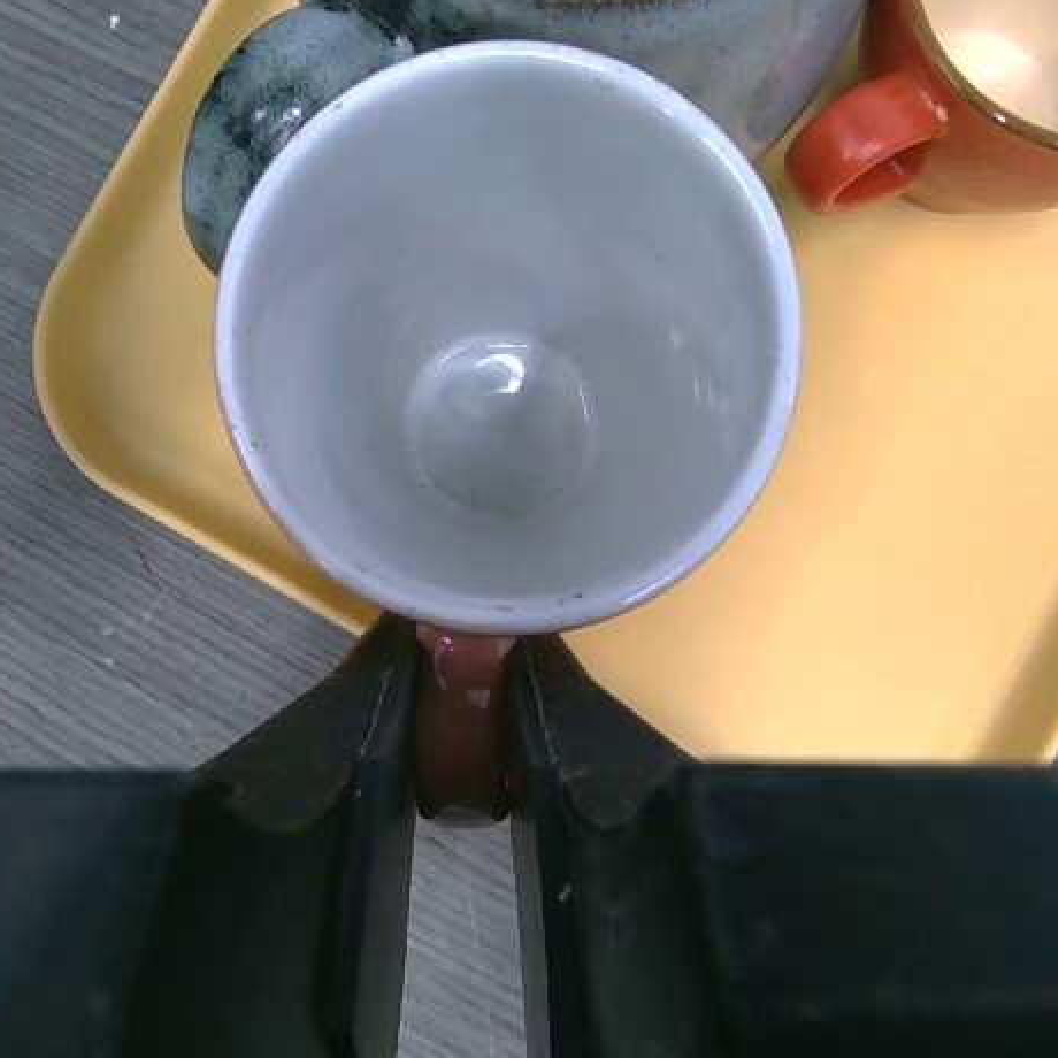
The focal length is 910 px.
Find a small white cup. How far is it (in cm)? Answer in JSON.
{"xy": [507, 339], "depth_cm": 15.0}
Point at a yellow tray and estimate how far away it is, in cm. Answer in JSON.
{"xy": [1008, 431], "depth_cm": 18.1}
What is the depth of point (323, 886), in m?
0.050
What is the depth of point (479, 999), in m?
0.185
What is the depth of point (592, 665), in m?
0.186
